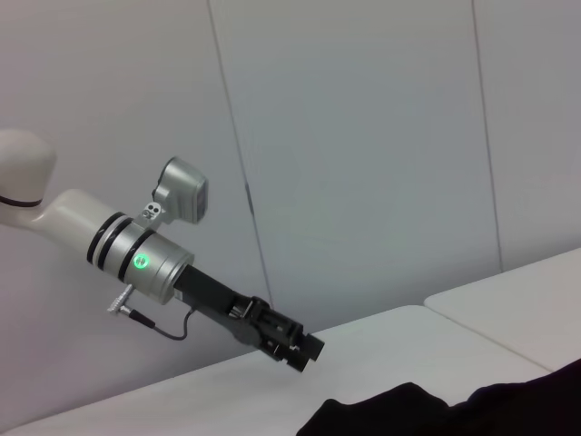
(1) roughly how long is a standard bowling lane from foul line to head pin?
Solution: 60 feet, about 18.3 m
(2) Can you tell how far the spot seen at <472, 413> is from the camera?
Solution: 51.8cm
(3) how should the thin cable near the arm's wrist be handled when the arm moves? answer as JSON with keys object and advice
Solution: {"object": "thin cable near the wrist", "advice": "Leave enough slack for wrist rotation, keep it from snagging, and don't pull on it."}
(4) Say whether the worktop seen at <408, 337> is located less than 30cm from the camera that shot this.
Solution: No
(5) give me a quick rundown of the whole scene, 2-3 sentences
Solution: A white and silver robot arm with a black gripper reaches in from the left, with a glowing green light near its wrist. Behind it are pale grey panels, and below are white table surfaces. A bunched black piece of what looks like cloth sits at the bottom right.
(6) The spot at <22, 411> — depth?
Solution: 74.8cm
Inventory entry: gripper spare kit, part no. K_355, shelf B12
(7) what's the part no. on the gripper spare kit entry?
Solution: K_355
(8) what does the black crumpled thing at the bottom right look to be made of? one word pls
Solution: Fabric
